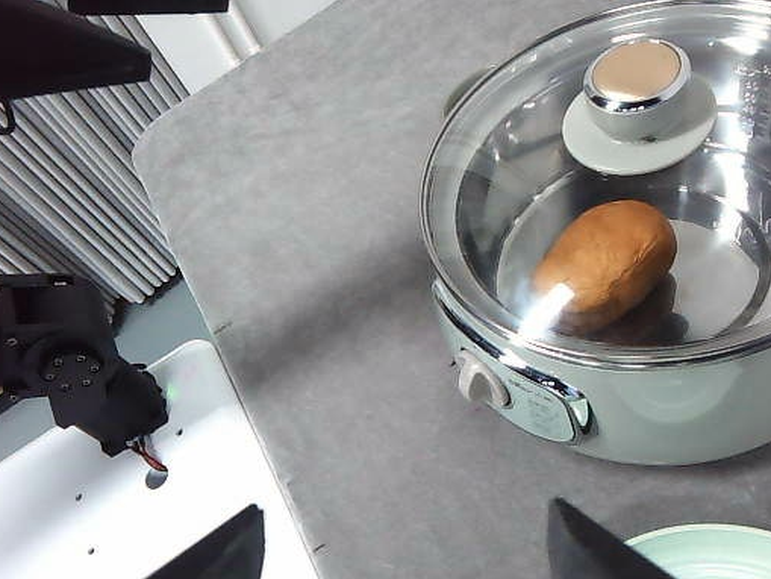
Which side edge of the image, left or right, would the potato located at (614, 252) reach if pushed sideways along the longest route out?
Left.
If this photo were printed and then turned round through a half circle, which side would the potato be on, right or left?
Left.
